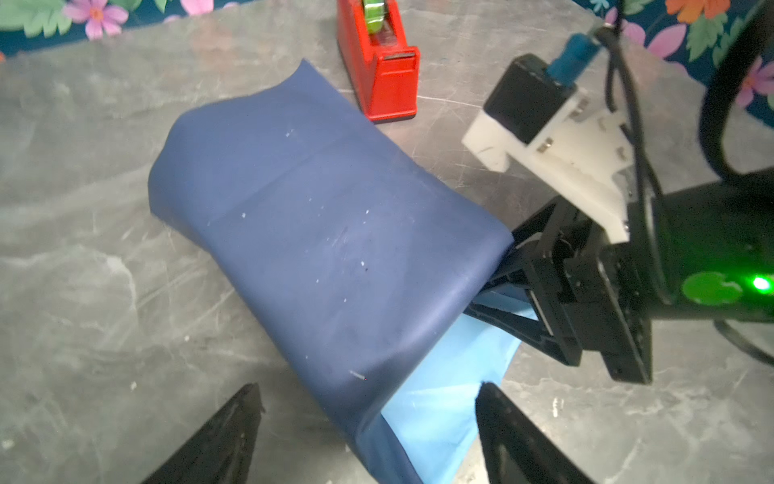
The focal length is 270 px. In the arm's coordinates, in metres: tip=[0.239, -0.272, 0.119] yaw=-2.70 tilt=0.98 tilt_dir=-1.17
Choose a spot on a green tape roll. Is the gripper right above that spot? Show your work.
Green tape roll: pixel (375, 21)
Where the gripper would land: (365, 403)
Error right in the image ≈ 0.009 m
Error up in the image ≈ 0.333 m
Image right, in the arm's axes = (cos(yaw), sin(yaw)) = (cos(-2.70), sin(-2.70)) = (-0.904, -0.427)
Image up, in the arm's axes = (-sin(yaw), cos(yaw)) = (0.427, -0.904)
Move = error right × image right + error up × image up = 0.009 × (-0.904, -0.427) + 0.333 × (0.427, -0.904) = (0.134, -0.305) m
Target = tip + move = (0.239, -0.272) + (0.134, -0.305) = (0.373, -0.577) m
Length of the move = √(0.134² + (-0.305)²) = 0.333 m
Lined up (within 0.02 m)? 0.333 ≥ 0.02, so no
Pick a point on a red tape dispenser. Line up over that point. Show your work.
Red tape dispenser: pixel (380, 61)
Where the gripper would land: (365, 403)
Error right in the image ≈ 0.013 m
Error up in the image ≈ 0.265 m
Image right, in the arm's axes = (cos(yaw), sin(yaw)) = (cos(-2.70), sin(-2.70)) = (-0.904, -0.427)
Image up, in the arm's axes = (-sin(yaw), cos(yaw)) = (0.427, -0.904)
Move = error right × image right + error up × image up = 0.013 × (-0.904, -0.427) + 0.265 × (0.427, -0.904) = (0.101, -0.245) m
Target = tip + move = (0.239, -0.272) + (0.101, -0.245) = (0.340, -0.517) m
Length of the move = √(0.101² + (-0.245)²) = 0.265 m
Lined up before moving (within 0.02 m)? 0.265 ≥ 0.02, so no
